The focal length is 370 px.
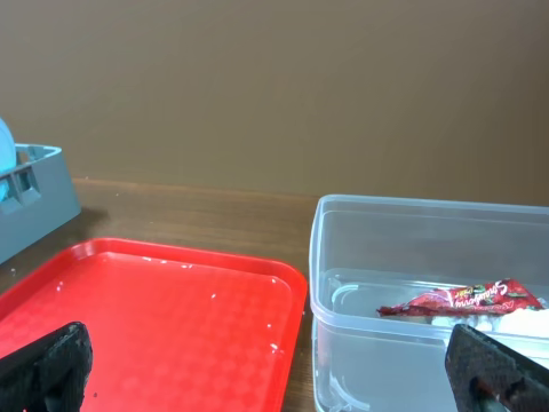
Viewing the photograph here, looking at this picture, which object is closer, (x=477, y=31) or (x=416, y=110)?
(x=477, y=31)

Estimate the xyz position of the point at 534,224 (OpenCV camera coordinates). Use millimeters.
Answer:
(255, 18, 365)

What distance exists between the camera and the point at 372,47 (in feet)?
1.72

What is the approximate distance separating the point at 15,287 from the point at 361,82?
51.2cm

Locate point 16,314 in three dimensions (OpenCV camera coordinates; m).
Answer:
(-0.260, 0.109, 0.367)

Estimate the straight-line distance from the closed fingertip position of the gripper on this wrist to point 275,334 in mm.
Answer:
268

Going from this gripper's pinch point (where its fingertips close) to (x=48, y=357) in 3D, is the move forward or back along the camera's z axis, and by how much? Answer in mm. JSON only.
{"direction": "back", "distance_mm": 19}

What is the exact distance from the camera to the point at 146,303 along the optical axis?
384 millimetres

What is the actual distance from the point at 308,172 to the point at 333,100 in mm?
125

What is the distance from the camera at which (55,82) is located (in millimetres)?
633

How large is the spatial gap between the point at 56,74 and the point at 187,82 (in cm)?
23.8

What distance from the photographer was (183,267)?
1.454 ft

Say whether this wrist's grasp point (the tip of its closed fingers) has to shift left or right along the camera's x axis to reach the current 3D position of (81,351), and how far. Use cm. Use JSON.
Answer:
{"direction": "left", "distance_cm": 4.6}

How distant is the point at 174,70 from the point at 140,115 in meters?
0.10

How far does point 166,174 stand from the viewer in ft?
2.21

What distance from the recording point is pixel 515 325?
0.31m

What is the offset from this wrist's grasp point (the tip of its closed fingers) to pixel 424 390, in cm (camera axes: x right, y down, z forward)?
(10.1, 8.7, 15.0)

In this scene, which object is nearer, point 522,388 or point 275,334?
point 522,388

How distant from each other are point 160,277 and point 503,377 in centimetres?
39.5

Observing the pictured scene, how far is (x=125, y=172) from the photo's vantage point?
0.69 meters

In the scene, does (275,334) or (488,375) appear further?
(275,334)

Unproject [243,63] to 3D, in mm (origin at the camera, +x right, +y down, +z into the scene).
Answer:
(-48, -218, 566)

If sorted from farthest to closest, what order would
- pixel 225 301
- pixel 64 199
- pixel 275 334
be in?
pixel 64 199, pixel 225 301, pixel 275 334

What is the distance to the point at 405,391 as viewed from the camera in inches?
9.77

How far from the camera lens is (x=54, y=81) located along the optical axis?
0.63 meters

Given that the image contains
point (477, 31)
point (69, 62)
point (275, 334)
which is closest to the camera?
point (275, 334)

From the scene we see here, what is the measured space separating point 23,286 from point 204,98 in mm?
368
